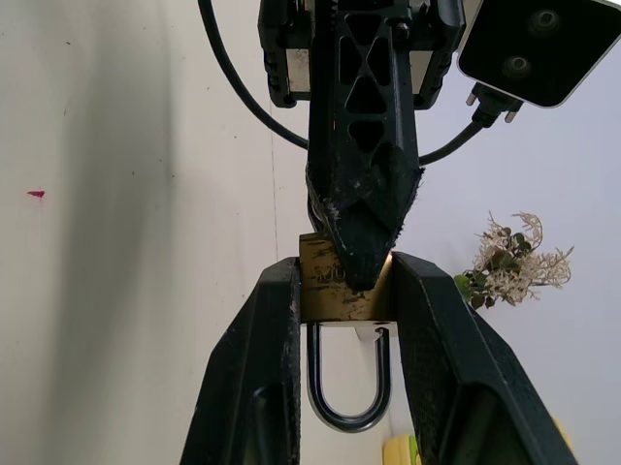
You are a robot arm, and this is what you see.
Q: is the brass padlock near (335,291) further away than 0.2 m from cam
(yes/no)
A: no
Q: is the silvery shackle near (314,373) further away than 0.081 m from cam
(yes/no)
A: yes
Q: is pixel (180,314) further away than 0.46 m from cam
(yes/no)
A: no
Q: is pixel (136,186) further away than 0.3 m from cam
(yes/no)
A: no
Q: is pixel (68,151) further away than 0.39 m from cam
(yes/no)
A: no
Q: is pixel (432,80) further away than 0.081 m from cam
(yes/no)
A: yes
